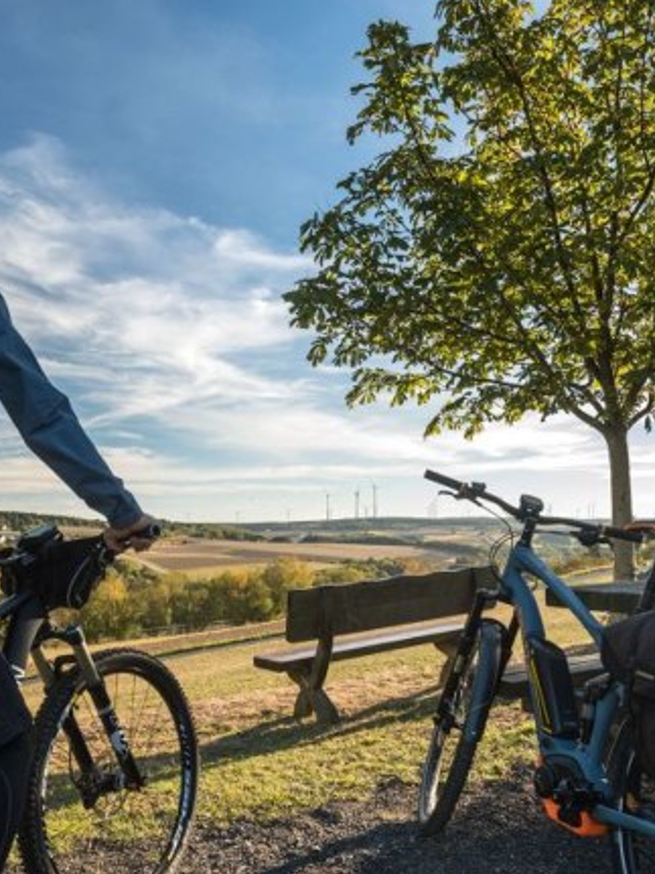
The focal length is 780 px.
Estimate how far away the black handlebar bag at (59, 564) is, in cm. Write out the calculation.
Opposite edges: (6, 570), (106, 570)
True size ≈ 34.4 cm
Size in pixels = 106 - 6 = 100 px
Depth = focal length · true size / size in pixels = 780 · 34.4 / 100 = 268.3 cm
